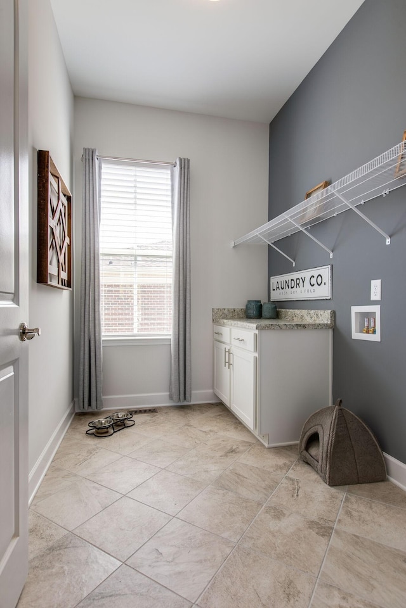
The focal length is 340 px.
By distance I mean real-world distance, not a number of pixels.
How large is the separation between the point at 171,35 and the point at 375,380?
8.98 feet

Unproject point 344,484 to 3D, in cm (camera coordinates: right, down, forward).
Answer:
(77, 97, 183)

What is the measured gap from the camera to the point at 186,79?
289 cm

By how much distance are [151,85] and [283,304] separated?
2298mm

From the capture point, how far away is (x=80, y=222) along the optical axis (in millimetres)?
3115

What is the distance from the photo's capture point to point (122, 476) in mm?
1923

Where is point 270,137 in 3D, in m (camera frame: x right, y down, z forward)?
(0.71, -1.75, 3.55)

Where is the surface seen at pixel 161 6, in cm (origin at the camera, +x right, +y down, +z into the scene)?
(-27, -193, 220)

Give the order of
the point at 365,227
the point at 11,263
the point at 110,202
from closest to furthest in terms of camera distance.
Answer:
the point at 11,263 → the point at 365,227 → the point at 110,202

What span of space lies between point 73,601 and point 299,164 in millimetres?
3090

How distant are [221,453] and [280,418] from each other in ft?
1.54

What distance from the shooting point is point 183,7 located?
2.20 metres

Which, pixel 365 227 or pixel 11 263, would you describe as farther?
pixel 365 227

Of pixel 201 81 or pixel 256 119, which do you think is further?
pixel 256 119

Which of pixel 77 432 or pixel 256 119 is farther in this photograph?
pixel 256 119

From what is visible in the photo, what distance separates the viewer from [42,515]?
1562mm

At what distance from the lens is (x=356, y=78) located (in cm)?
219

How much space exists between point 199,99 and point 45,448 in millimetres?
3141

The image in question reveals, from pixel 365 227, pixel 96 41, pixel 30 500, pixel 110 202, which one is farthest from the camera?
pixel 110 202

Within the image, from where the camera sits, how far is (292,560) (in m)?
1.29

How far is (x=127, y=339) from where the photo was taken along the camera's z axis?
323 centimetres

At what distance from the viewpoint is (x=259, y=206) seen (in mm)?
3562

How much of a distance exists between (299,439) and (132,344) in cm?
173
